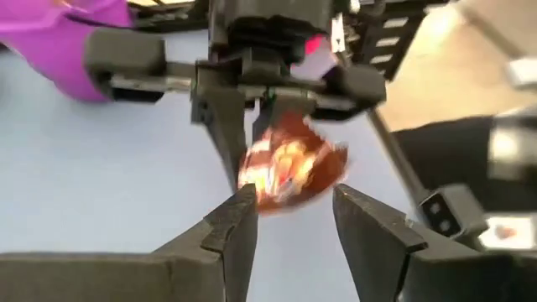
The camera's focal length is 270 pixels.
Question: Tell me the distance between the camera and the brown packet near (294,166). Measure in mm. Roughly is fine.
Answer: Maybe 130 millimeters.

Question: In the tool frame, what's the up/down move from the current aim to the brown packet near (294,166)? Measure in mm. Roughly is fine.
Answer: It's 5 millimeters up.

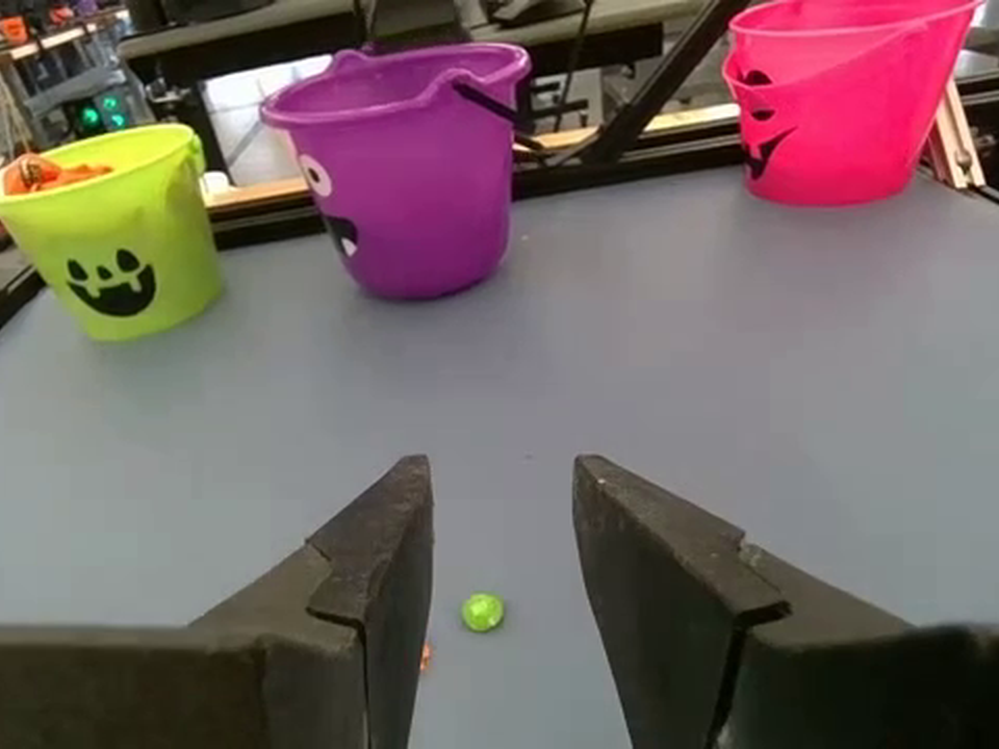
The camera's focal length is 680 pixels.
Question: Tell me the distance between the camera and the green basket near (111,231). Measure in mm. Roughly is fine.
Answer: Maybe 432 millimeters.

